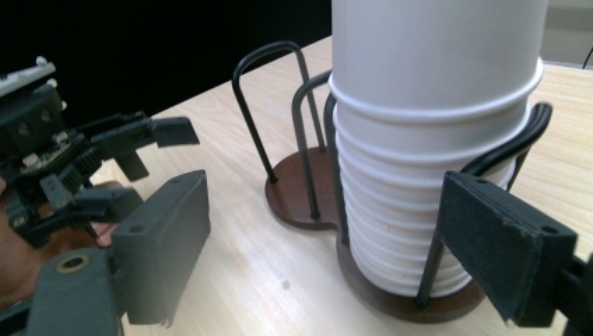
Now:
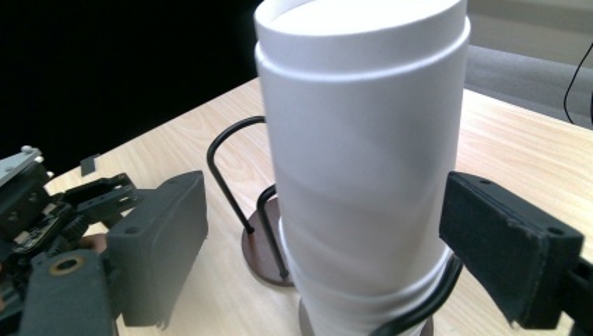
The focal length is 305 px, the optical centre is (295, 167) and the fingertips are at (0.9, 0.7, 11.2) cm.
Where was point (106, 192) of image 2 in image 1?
[123, 125]
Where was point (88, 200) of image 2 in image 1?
[103, 133]
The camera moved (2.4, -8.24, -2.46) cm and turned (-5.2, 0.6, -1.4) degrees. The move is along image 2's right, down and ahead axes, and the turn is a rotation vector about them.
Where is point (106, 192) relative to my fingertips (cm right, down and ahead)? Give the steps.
Same point in image 1: (123, 125)
Lens distortion: small
With the camera's turn undone = (123, 125) rotated by (5.2, -0.6, 1.4) degrees = (117, 92)
Shift in y = 92 - 192 = -100 px
Pixels from centre = 92 - 167 = -75 px
Depth = (focal length × move down - pixels from centre × move ahead) / shift = (305 × (-8.24) - (-75) × (-2.46)) / (-100) = (-2513.2 - 184.5) / (-100) = -2697.7 / (-100) = 27.0 cm
Right of the camera = (x - centre x) × depth / focal length = (106 - 295) × 27.0 / 305 = -16.7 cm
Down from the camera = (y - centre y) × depth / focal length = (192 - 167) × 27.0 / 305 = 2.2 cm
Offset = (right, down, depth) - fingertips = (-16.7, 2.2, 27.0) - (0.9, 0.7, 11.2) = (-17.6, 1.5, 15.8) cm
Would the fingertips close on that exact spot? no
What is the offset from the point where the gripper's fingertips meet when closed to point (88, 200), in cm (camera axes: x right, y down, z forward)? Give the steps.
Same point in image 1: (103, 133)
Lens distortion: small
With the camera's turn undone = (103, 133) rotated by (5.2, -0.6, 1.4) degrees = (97, 99)
Shift in y = 99 - 200 = -101 px
Pixels from centre = 99 - 167 = -68 px
Depth = (focal length × move down - pixels from centre × move ahead) / shift = (305 × (-8.24) - (-68) × (-2.46)) / (-101) = (-2513.2 - 167.28) / (-101) = -2680.48 / (-101) = 26.5 cm
Right of the camera ≈ -18.2 cm
Down from the camera ≈ 2.9 cm
Offset = (right, down, depth) - fingertips = (-18.2, 2.9, 26.5) - (0.9, 0.7, 11.2) = (-19.1, 2.2, 15.3) cm
Would the fingertips close on that exact spot? no
